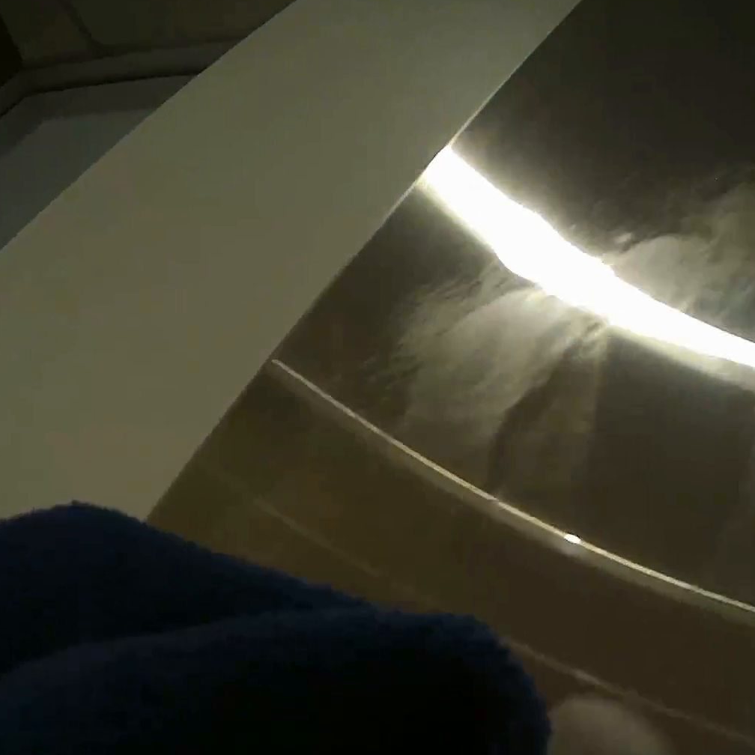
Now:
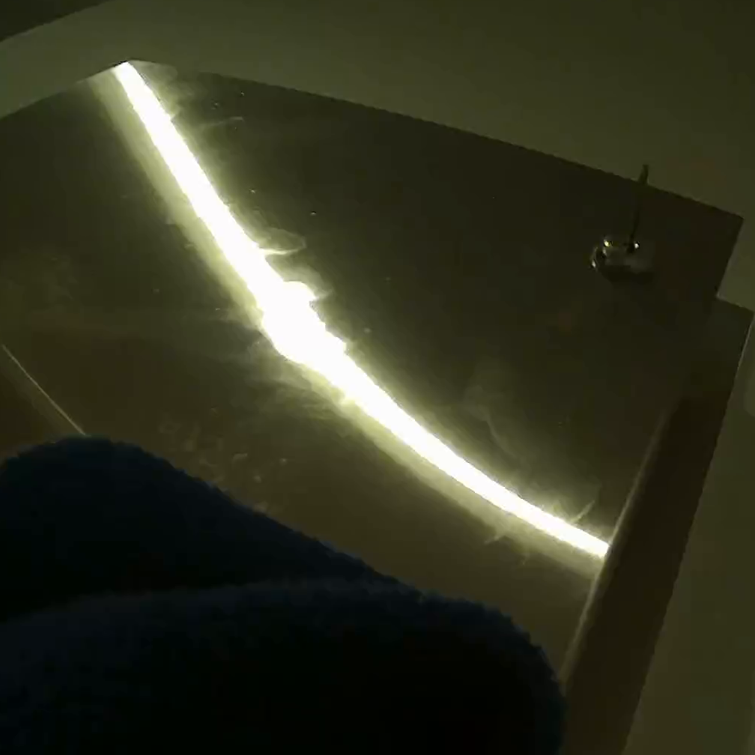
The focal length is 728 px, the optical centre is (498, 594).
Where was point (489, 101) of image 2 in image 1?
out of view
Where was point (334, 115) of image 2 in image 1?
out of view
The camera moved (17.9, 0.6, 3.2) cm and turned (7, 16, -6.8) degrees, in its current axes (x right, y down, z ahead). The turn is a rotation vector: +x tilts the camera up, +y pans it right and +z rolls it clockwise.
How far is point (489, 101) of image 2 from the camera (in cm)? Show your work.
Same point in image 1: out of view, so can't triangulate
Estimated depth ≈ 46.4 cm
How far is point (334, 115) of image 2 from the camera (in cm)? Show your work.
Same point in image 1: out of view, so can't triangulate
Estimated depth ≈ 28.4 cm
